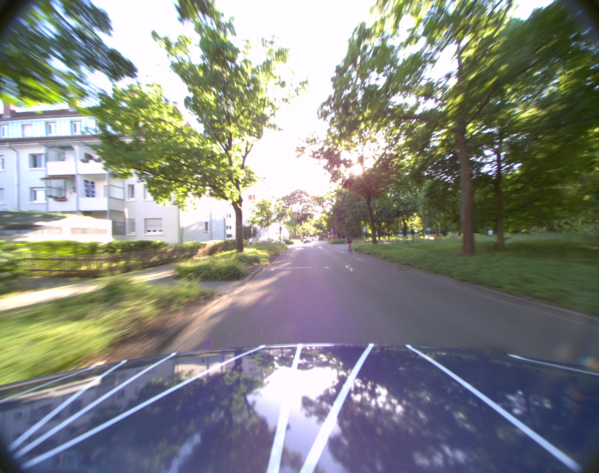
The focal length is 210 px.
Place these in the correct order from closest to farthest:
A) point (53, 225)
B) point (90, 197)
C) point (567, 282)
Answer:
1. point (567, 282)
2. point (53, 225)
3. point (90, 197)

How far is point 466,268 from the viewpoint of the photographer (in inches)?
289

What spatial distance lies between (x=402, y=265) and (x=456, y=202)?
782 centimetres

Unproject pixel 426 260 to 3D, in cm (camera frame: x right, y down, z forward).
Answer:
(570, 100, 954)

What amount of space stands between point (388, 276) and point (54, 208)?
2623 cm

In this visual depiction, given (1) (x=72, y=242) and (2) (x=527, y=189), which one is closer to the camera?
(1) (x=72, y=242)

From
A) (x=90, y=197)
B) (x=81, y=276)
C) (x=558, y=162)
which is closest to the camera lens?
(x=81, y=276)

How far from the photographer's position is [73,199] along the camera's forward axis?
690 inches

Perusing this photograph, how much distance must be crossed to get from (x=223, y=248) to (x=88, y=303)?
15.7 meters

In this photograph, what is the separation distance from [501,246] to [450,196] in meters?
4.21

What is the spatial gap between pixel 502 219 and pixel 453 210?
4.05 metres

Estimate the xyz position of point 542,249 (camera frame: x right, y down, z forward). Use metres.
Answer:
(13.79, 0.61, 12.01)

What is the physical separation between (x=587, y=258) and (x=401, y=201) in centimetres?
2877

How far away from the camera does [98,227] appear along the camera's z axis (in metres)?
11.5

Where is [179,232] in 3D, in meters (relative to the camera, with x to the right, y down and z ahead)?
(-10.79, -0.53, 18.76)

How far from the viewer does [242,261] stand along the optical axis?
11157 millimetres

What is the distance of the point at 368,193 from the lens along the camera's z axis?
17391 mm

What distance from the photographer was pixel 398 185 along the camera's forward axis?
19.6 meters

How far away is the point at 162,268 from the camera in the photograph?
10.8 metres

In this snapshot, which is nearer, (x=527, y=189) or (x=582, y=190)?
(x=527, y=189)

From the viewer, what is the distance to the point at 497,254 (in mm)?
12390

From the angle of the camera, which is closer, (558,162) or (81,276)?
(81,276)

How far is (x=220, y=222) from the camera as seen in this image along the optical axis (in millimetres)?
27083
